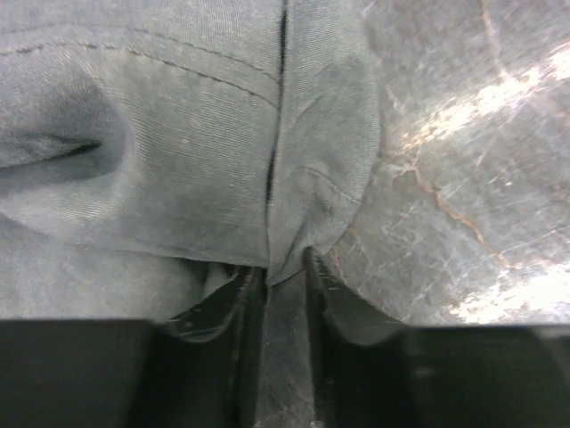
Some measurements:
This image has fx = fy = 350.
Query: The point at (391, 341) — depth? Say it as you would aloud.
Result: three centimetres
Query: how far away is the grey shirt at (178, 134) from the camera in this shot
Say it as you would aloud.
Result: ten centimetres
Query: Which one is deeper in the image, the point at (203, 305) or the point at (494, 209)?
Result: the point at (494, 209)
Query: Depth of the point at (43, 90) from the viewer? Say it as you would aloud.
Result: nine centimetres
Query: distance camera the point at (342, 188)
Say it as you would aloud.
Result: fourteen centimetres
